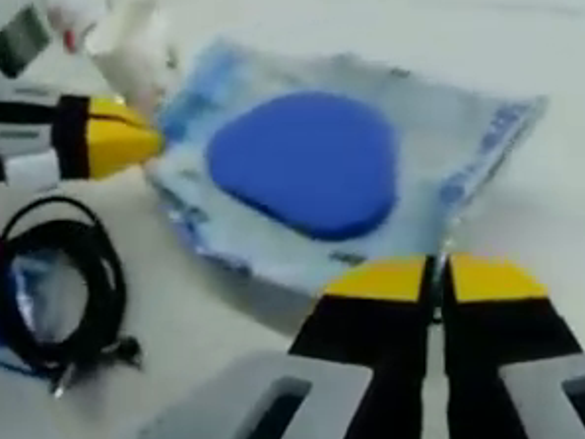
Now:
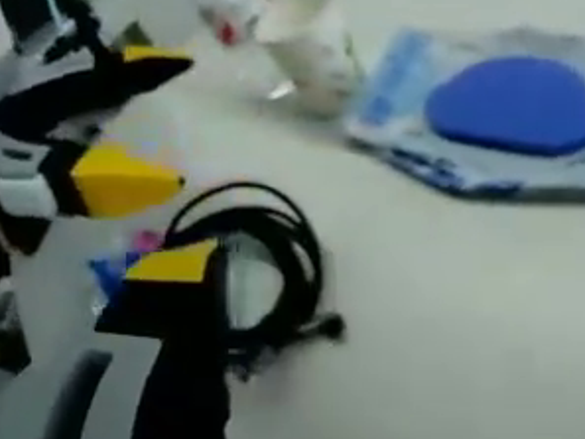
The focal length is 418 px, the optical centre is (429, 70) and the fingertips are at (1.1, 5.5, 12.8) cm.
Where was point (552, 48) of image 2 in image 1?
[369, 84]
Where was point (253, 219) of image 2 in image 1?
[68, 234]
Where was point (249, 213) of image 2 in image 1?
[66, 227]
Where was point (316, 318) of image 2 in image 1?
[117, 340]
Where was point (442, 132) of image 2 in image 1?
[214, 177]
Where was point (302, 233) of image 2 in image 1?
[109, 252]
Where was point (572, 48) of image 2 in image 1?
[390, 85]
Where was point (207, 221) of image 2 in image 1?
[32, 232]
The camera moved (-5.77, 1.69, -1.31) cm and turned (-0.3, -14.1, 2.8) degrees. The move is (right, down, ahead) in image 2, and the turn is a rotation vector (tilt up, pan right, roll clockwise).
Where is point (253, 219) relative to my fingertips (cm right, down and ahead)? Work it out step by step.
In image 1: (68, 234)
Lens distortion: too large to triangulate
Depth by eye ≈ 22.5 cm
Right of the camera ≈ -10.6 cm
Down from the camera ≈ 9.0 cm
From the fingertips = (right, down, depth) − fingertips = (-10.6, 9.0, 22.5) − (1.1, 5.5, 12.8) = (-11.7, 3.5, 9.7) cm
Is that point where the fingertips would close? no
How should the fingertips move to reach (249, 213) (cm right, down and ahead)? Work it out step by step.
In image 1: (66, 227)
Lens distortion: too large to triangulate
Depth by eye ≈ 23.1 cm
Right of the camera ≈ -11.2 cm
Down from the camera ≈ 8.9 cm
From the fingertips = (right, down, depth) − fingertips = (-11.2, 8.9, 23.1) − (1.1, 5.5, 12.8) = (-12.3, 3.4, 10.3) cm
Is that point where the fingertips would close? no
